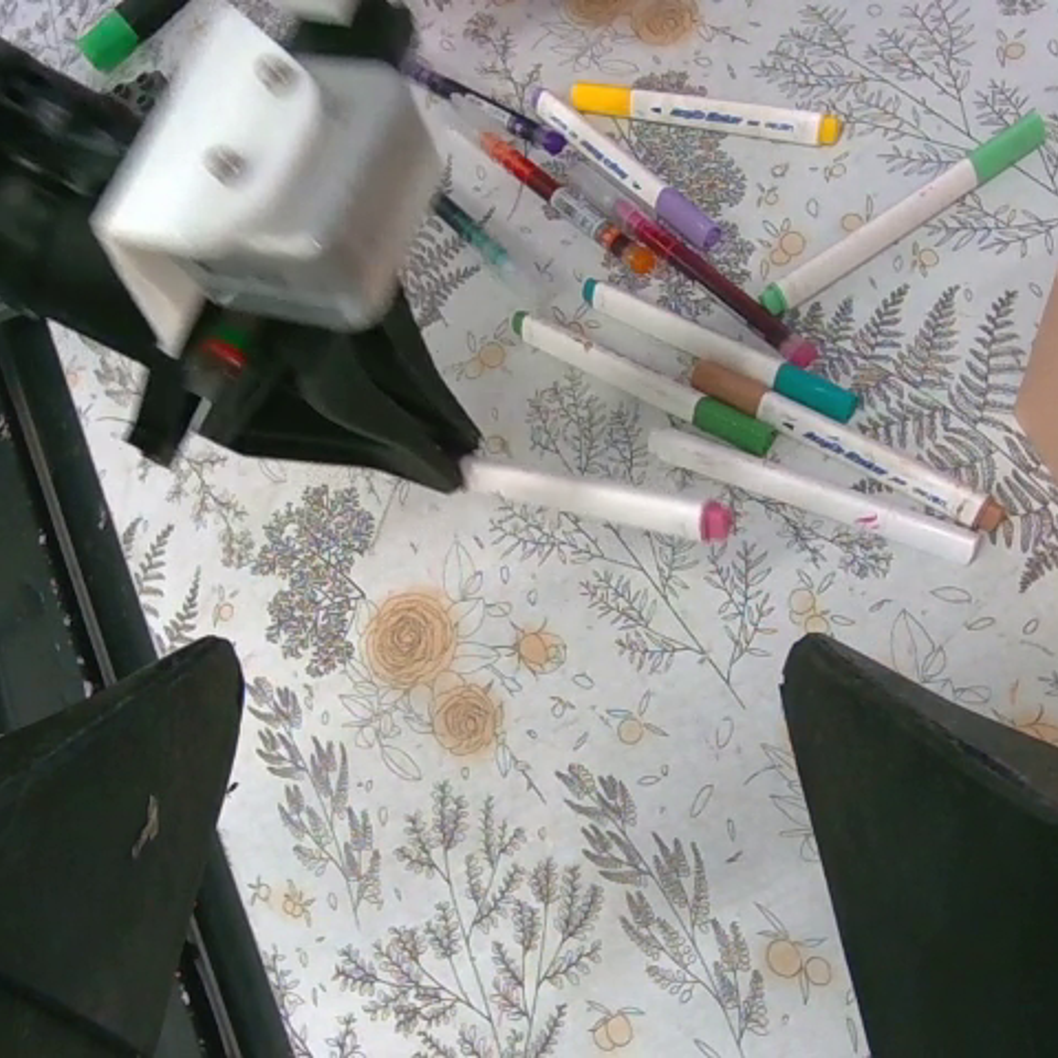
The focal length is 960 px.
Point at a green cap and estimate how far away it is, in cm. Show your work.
Position in the image: (1017, 142)
Edges: (976, 169), (1044, 123)
Size in the image = √((1044 - 976)² + (169 - 123)²) = 82 px
Real size ≈ 3.2 cm
Distance = focal length · real size / size in the image = 960 · 3.2 / 82 = 37.5 cm
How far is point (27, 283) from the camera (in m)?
0.225
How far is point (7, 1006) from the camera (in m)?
0.083
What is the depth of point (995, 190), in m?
0.366
